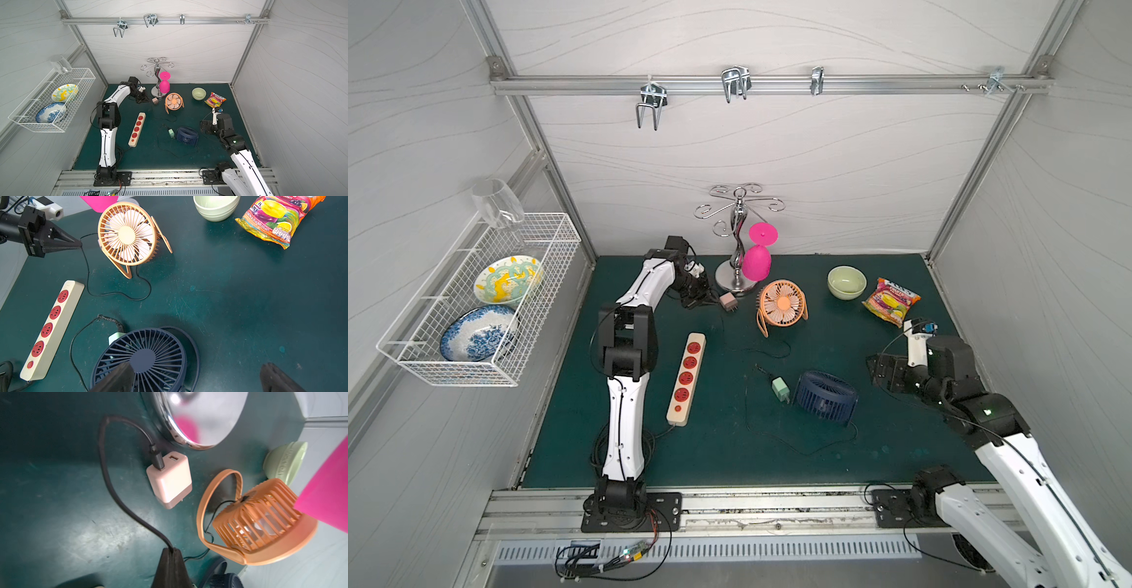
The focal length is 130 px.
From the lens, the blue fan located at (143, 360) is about 20.3cm away.
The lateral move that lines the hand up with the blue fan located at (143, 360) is 7.7cm to the left.
